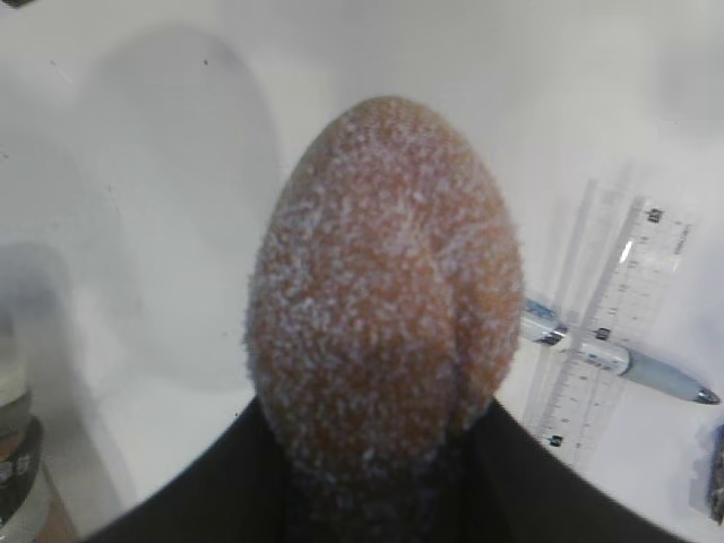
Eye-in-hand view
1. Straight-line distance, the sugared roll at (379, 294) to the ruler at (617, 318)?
0.18 m
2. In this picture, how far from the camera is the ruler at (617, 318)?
0.23 m
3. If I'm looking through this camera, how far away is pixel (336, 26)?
0.19 m
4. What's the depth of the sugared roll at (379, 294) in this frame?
0.08 m
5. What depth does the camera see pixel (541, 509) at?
0.07 m
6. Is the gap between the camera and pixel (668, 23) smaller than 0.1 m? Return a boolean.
false
